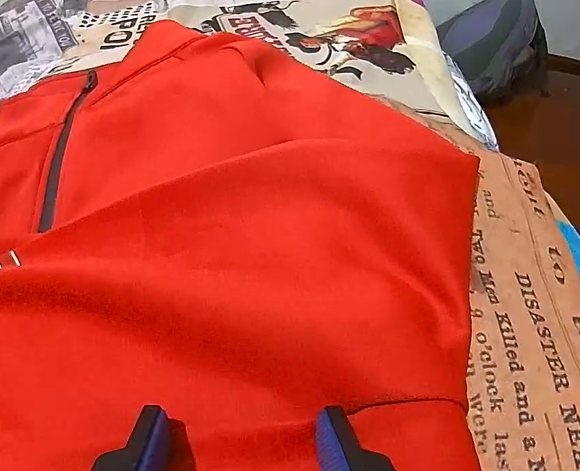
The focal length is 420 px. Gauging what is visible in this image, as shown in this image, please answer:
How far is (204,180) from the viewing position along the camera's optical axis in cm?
16.6

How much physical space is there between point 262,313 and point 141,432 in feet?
0.18

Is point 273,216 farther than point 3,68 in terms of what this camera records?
No

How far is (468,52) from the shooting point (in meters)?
1.14

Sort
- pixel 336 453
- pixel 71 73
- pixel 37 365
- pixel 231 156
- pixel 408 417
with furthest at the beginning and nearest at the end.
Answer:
pixel 71 73 → pixel 231 156 → pixel 37 365 → pixel 408 417 → pixel 336 453

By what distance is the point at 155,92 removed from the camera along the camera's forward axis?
23.0 cm

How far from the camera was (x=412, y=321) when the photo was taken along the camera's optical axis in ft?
0.44

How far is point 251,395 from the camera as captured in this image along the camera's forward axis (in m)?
0.12

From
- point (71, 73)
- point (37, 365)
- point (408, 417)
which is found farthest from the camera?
point (71, 73)

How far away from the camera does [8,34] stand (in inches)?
20.13

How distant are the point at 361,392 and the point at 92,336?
100 mm

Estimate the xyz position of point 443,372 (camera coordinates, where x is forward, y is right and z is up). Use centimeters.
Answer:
(12.3, 5.1, -4.2)

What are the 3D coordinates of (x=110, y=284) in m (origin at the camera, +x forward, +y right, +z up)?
(0.142, -0.066, -0.017)

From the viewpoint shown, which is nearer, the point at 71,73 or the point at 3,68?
the point at 71,73

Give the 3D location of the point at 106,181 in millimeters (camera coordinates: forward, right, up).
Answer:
(219, -102, 34)

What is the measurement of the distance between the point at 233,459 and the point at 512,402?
4.37 inches

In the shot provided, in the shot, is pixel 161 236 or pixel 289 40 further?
pixel 289 40

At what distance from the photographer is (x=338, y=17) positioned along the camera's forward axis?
52.0 centimetres

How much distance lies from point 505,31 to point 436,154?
1.26 m

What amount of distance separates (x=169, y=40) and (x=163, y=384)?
0.828ft

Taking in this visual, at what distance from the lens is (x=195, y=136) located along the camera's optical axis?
20.8 centimetres

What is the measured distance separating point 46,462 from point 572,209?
1.21 m

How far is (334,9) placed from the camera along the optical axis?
20.92 inches
